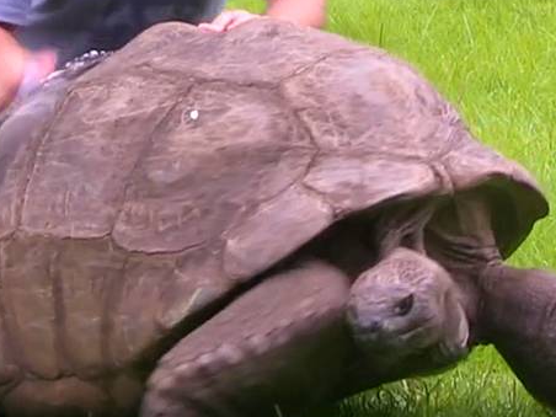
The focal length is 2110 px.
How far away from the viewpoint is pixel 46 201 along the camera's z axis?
383cm

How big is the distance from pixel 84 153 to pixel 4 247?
226 mm

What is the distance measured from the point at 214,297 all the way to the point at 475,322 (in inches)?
20.9

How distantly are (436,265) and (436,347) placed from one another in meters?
0.14

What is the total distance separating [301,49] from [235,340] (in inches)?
26.5

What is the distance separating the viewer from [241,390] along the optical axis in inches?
141

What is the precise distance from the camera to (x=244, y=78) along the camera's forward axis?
3.85 m

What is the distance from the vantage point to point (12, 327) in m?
3.82

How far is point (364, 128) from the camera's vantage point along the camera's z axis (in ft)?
12.1

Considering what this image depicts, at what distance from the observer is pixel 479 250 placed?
12.5 feet

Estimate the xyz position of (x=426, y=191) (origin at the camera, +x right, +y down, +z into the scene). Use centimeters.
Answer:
(25, -3, 354)

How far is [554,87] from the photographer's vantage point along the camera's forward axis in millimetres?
6872

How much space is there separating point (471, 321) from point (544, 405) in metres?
0.29

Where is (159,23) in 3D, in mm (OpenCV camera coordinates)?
(-243, -378, 4315)

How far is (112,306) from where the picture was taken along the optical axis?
3682 mm

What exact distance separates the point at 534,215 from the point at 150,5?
1.06 m

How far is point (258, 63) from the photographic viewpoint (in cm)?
388

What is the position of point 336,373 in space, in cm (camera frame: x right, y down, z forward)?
(10, 28, 364)
